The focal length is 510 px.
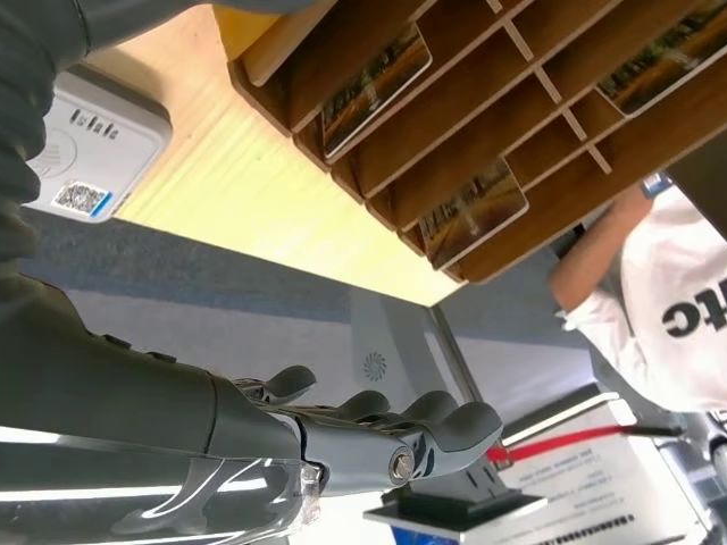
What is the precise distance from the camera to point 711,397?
2.925 feet

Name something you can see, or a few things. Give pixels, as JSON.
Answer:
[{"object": "QR sticker", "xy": [81, 198]}]

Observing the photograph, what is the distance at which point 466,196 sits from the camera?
0.804 ft

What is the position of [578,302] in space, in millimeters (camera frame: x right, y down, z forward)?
(422, 59, 980)

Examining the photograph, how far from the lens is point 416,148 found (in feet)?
0.774

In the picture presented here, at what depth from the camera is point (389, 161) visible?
24.4 centimetres

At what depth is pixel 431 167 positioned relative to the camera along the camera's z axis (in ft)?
0.851

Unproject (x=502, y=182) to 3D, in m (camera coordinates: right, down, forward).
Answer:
(0.064, -0.042, 0.232)

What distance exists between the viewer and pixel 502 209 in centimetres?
22.8

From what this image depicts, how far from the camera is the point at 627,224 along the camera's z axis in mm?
856

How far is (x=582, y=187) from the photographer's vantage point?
0.256 metres
